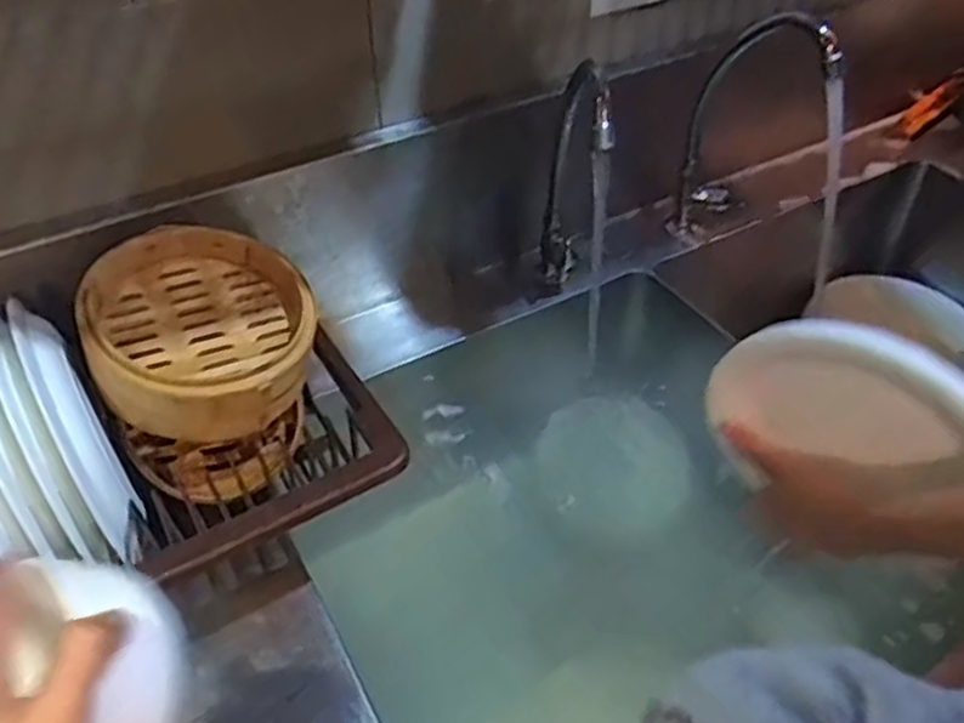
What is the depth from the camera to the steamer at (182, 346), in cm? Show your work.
Edges: (75, 324), (318, 324)
Actual span across the view: about 20.0 cm
Span in the image = 318 - 75 = 243 px
Focal length: about 800 px
Distance = focal length * actual span / span in the image = 800 * 20.0 / 243 = 65.8 cm
